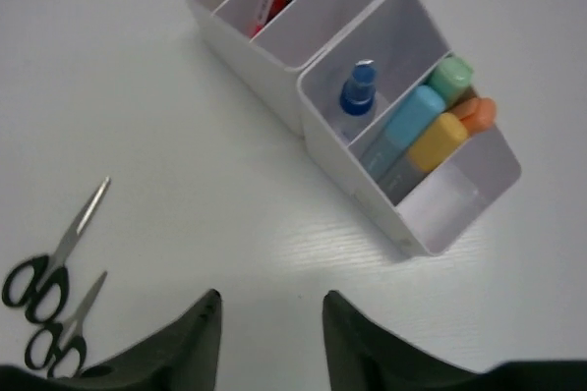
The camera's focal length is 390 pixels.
How far should I advance the hand so its fingertips are level with the blue-capped bottle located at [352, 115]?
(A) 14 in (B) 21 in (C) 9 in (D) 6 in
Answer: (D)
Check whether the organiser located at [322, 58] lies right of the TCP.
(A) Yes (B) No
Answer: (A)
Which direction and how far sideways to align the fingertips with the blue-capped bottle located at [352, 115]?
(A) left by 2 in (B) right by 2 in
Answer: (B)
What forward advance puts the fingertips level with the organiser located at [322, 58]?
(A) 3 in (B) 6 in
Answer: (B)
